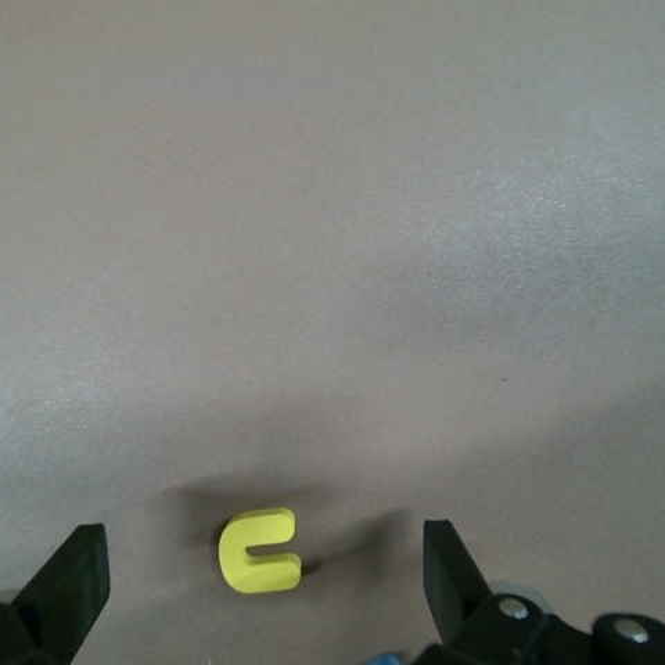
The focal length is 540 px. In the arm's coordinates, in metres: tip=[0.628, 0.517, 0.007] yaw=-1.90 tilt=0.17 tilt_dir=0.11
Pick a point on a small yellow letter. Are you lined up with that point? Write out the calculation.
Small yellow letter: pixel (248, 574)
Going straight down, the gripper lands at: (267, 527)
Error right in the image ~ -0.006 m
Error up in the image ~ -0.015 m
Image right, in the arm's axes = (cos(yaw), sin(yaw)) = (cos(-1.90), sin(-1.90)) = (-0.323, -0.946)
Image up, in the arm's axes = (-sin(yaw), cos(yaw)) = (0.946, -0.323)
Move = error right * image right + error up * image up = -0.006 * (-0.323, -0.946) + (-0.015) * (0.946, -0.323) = (-0.012, 0.011) m
New position = tip + move = (0.628, 0.517) + (-0.012, 0.011) = (0.616, 0.528) m
Distance to move = sqrt((-0.012)**2 + 0.011**2) = 0.016 m
Lined up (within 0.02 m)? 0.016 < 0.02, so yes
